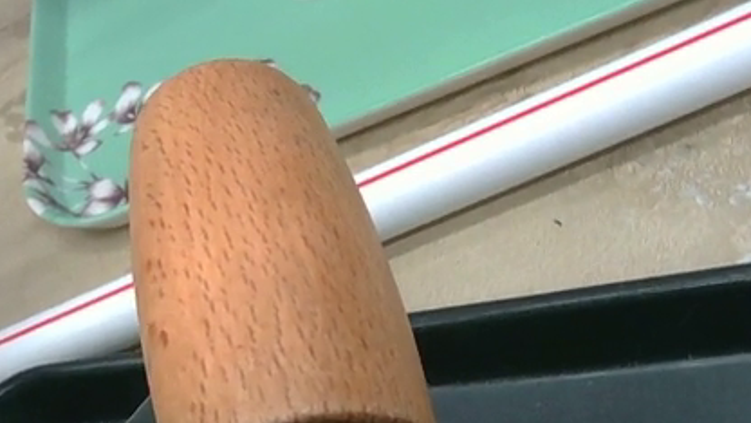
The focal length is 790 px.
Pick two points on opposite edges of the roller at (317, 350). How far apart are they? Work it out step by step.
True span ≈ 2.9 cm
Opposite edges: (151, 395), (408, 327)
Span in pixels = √((408 − 151)² + (395 − 327)²) = 266 px
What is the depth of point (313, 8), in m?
0.353
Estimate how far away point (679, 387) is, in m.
0.217
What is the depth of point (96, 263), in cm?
33.3
